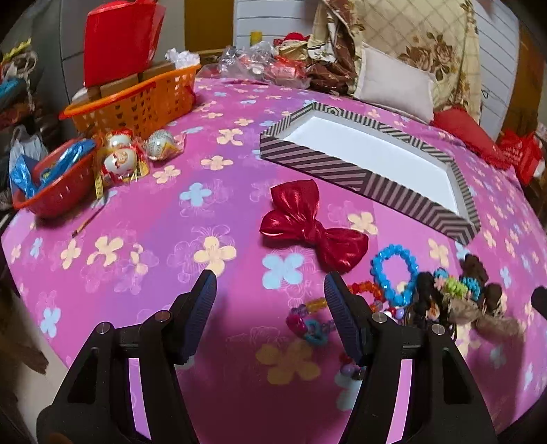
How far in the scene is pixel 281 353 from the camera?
0.432ft

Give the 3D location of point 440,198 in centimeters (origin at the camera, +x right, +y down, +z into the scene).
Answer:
(27.4, -3.9, 27.2)

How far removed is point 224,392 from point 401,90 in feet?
3.651

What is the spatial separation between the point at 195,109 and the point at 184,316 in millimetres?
521

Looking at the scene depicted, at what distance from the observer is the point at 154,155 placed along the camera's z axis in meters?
0.264

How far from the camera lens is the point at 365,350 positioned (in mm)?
61

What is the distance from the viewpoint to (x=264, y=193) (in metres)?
0.247

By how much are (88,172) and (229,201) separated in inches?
8.31

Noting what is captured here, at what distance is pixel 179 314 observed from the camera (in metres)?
0.075

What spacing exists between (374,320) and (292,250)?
126mm

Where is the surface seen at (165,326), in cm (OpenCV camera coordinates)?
(-4.0, 3.9, 6.6)

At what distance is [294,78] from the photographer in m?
0.708

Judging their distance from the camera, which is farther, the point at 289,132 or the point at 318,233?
the point at 289,132

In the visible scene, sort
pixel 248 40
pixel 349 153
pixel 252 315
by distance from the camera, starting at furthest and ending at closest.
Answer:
pixel 248 40 → pixel 349 153 → pixel 252 315

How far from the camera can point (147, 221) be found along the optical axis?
0.679 ft

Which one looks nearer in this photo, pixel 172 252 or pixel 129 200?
pixel 172 252

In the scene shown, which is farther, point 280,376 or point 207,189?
point 207,189

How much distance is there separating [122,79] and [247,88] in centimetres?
45.3

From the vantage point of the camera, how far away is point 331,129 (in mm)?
385

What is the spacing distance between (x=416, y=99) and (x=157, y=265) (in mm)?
1105

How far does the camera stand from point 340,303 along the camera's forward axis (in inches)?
3.57

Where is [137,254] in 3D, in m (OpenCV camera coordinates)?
(-0.132, 0.031, 0.178)

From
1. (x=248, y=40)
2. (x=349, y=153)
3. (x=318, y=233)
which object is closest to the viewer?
(x=318, y=233)
